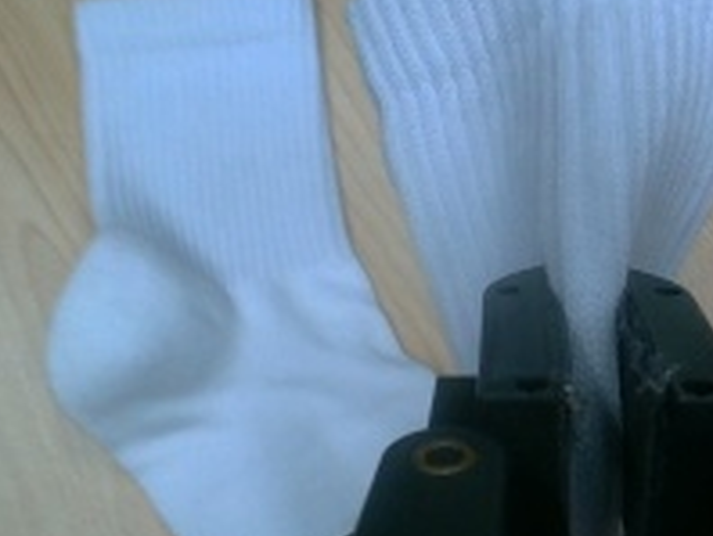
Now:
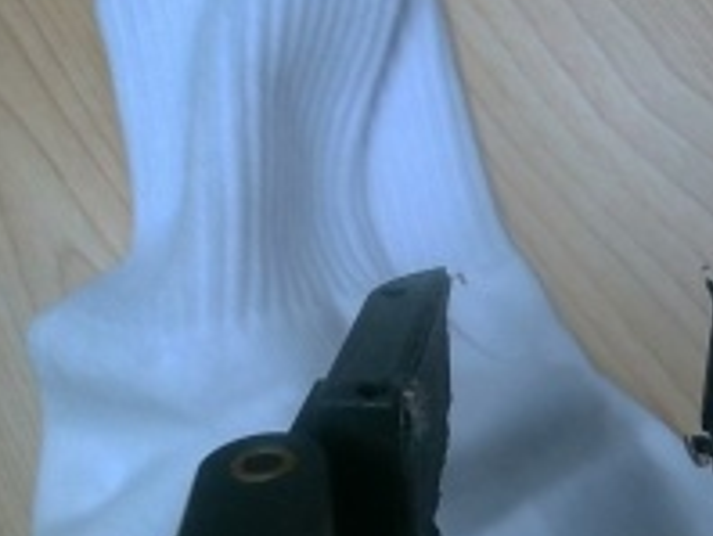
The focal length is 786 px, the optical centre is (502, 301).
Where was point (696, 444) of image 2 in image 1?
hidden
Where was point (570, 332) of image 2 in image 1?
[386, 313]
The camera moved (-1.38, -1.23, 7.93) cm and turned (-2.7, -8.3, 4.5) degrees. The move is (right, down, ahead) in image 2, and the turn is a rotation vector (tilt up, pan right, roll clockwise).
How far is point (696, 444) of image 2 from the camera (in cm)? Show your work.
Same point in image 1: hidden, so can't triangulate
Depth by eye ~ 14.6 cm
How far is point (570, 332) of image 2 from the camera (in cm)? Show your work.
Same point in image 1: (386, 313)
Lens distortion: small
Without the rotation = (386, 313) rotated by (2.7, 8.3, -4.5) degrees = (500, 281)
Disparity in x = 500 - 570 = -70 px
Pixels from centre = 500 - 502 = -2 px
Depth = (focal length * move right - pixels from centre * move ahead) / disparity = (786 * (-1.38) - (-2) * 7.93) / (-70) = (-1084.68 - (-15.86)) / (-70) = -1068.82 / (-70) = 15.3 cm
